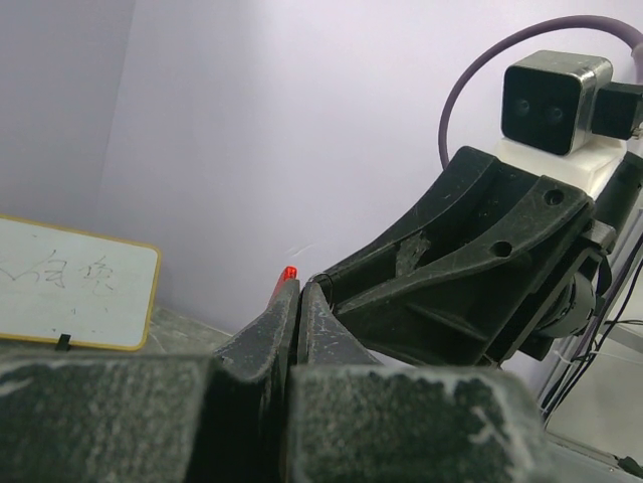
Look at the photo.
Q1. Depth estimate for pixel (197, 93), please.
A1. 77.7 centimetres.

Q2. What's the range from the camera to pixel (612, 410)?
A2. 78.5 centimetres.

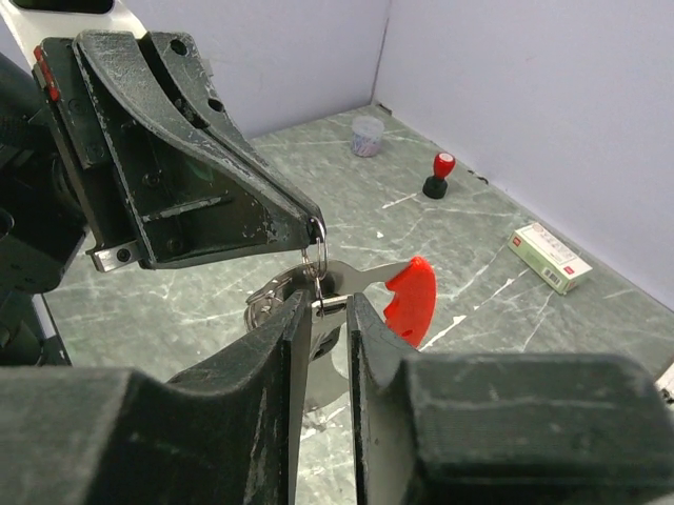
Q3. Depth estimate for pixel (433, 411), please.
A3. 3.2 centimetres.

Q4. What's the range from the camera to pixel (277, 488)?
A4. 8.0 centimetres.

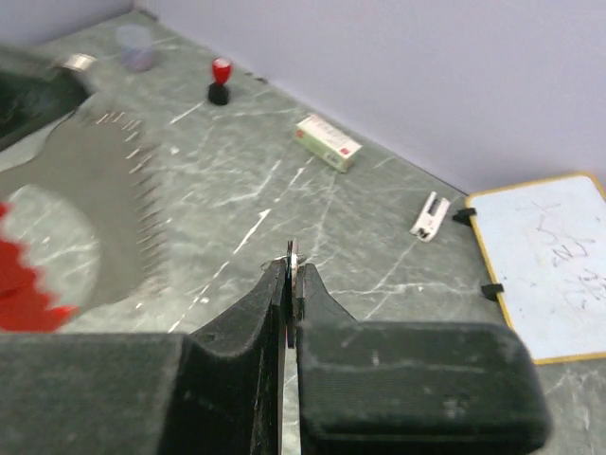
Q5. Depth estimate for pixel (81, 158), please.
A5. 14.0 centimetres.

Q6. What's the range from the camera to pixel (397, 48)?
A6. 62.9 centimetres.

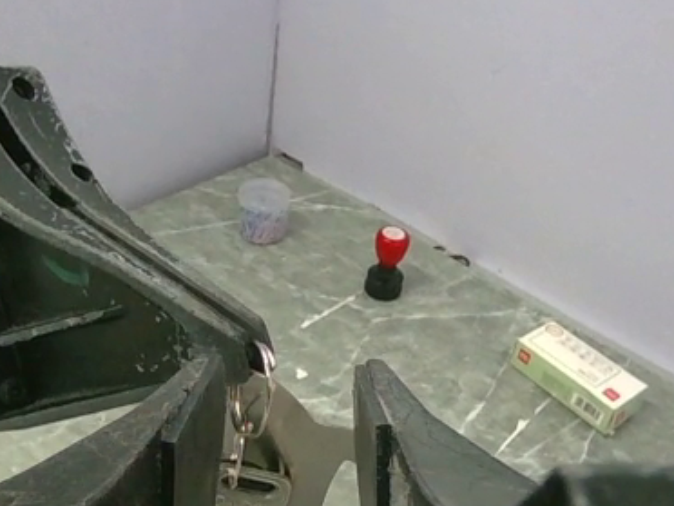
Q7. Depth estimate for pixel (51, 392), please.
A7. 19.0 centimetres.

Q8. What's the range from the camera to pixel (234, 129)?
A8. 96.9 centimetres.

